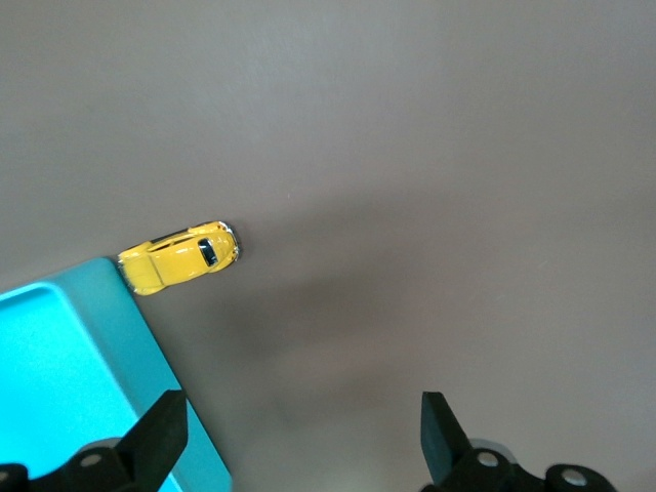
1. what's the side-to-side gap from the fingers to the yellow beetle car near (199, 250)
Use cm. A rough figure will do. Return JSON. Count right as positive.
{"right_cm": -11}
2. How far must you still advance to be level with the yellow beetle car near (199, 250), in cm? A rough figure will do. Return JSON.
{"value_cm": 20}
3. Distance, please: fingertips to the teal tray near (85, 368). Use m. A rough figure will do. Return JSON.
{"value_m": 0.35}
